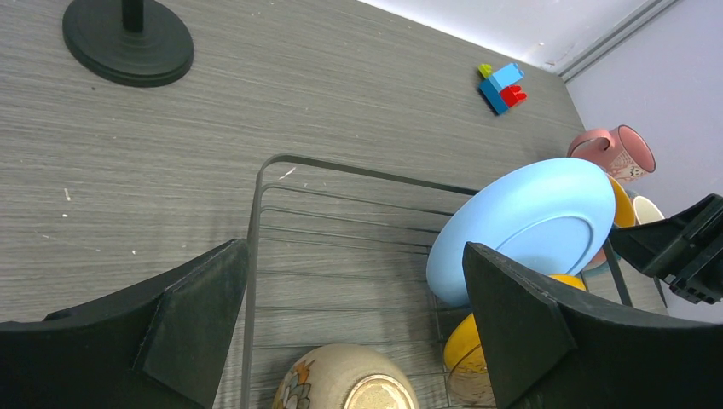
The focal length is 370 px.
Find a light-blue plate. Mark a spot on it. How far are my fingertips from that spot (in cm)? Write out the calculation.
Where the fingertips would meet: pixel (353, 250), depth ≈ 14.9 cm
Light-blue plate: pixel (538, 216), depth ≈ 30.7 cm
Forward = object depth − fingertip depth = 30.7 − 14.9 = 15.8 cm
Right of the fingertips ≈ 15.1 cm
Down from the fingertips ≈ -0.9 cm
Straight-line distance = √(forward² + right² + down²) = √(15.8² + 15.1² + (-0.9)²) = 21.9 cm
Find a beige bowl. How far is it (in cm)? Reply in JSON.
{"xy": [342, 377], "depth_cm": 25.1}
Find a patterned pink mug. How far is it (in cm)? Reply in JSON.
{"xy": [615, 149], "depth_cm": 55.3}
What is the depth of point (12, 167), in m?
0.278
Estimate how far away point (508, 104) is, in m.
0.615
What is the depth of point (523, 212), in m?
0.301
